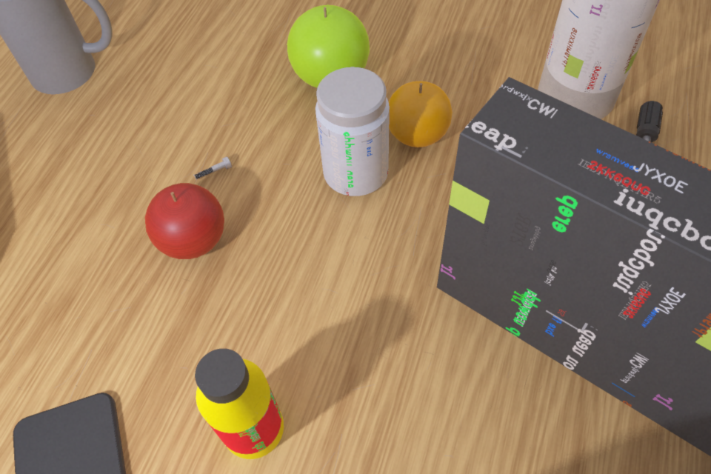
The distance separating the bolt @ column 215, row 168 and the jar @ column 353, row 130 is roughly 15.9 cm.
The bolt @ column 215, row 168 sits 60.4 cm from the camera.
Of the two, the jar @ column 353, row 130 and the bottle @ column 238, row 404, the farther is the jar.
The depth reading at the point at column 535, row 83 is 65.9 cm.
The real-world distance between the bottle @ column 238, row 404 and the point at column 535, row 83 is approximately 45.0 cm.
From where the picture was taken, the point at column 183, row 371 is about 50.6 cm away.
